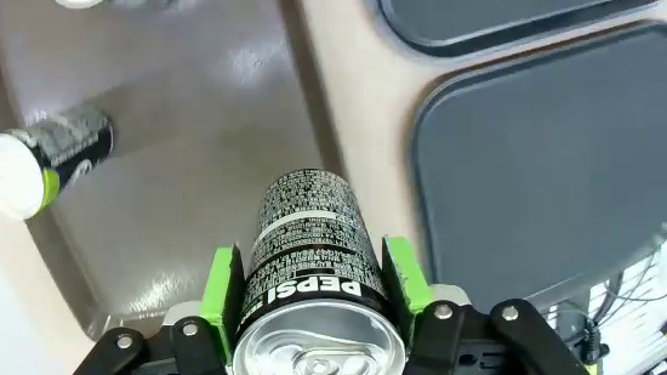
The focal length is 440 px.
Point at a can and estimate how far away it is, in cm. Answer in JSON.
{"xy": [318, 340], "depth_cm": 11.2}
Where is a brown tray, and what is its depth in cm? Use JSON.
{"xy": [207, 87], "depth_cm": 33.5}
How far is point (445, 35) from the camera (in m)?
0.32
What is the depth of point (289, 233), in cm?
14.4
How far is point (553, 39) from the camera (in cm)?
32.0
